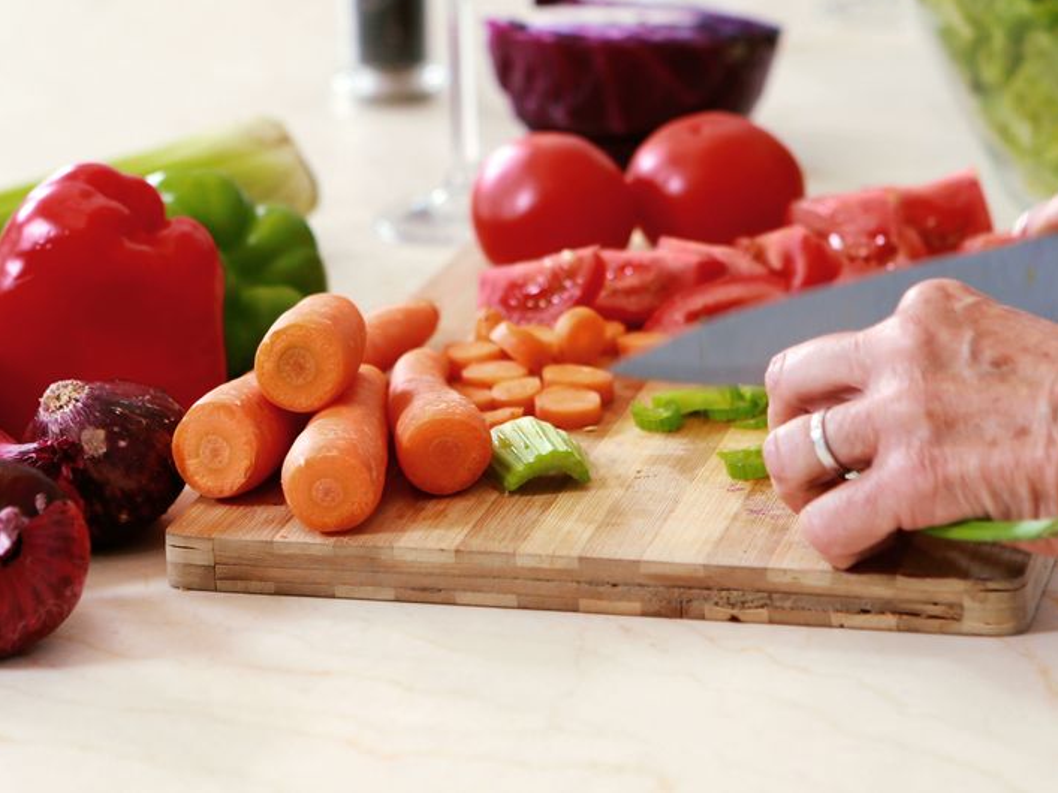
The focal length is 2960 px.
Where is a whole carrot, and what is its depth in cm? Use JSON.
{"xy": [340, 460], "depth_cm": 96.1}
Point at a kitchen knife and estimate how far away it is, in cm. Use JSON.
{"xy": [1004, 273], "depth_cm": 100.4}
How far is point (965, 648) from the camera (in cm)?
91.8
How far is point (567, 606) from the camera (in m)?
0.950
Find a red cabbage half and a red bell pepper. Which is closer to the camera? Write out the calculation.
Red cabbage half: pixel (626, 65), depth ≈ 141.9 cm
Red bell pepper: pixel (95, 297), depth ≈ 108.1 cm
Compare the depths: 108.1 < 141.9
Answer: red bell pepper
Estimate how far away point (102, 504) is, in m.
0.981
